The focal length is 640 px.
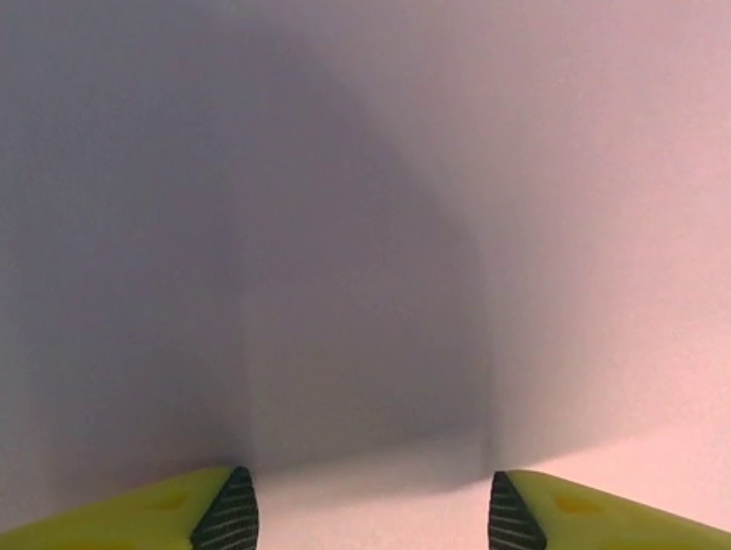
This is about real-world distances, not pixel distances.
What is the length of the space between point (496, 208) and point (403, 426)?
0.035 metres

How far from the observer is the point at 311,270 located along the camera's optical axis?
0.088 m

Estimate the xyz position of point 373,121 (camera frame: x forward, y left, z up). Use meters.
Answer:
(0.085, -0.001, 0.020)

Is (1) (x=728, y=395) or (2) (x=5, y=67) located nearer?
(2) (x=5, y=67)

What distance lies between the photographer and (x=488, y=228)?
91 mm

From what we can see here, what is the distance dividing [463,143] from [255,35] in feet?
0.102

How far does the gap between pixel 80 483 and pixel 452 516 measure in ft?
0.182

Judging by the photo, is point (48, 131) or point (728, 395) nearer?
point (48, 131)

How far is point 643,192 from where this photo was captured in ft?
0.311

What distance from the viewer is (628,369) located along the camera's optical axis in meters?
0.101

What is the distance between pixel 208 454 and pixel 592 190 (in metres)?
0.067

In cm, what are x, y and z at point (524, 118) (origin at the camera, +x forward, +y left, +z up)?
(8.9, -2.2, 2.2)

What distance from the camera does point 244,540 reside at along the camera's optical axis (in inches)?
3.55

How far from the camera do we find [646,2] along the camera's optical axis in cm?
8.8

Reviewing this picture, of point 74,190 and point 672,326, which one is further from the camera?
point 672,326

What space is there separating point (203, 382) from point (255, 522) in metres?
0.024

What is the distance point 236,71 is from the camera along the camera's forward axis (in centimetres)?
8.0

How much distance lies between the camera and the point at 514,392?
9.8cm

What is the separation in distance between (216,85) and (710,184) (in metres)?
0.074

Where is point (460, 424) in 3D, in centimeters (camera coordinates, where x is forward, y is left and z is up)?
(9.7, -1.4, -2.3)

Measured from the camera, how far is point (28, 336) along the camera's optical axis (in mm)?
82
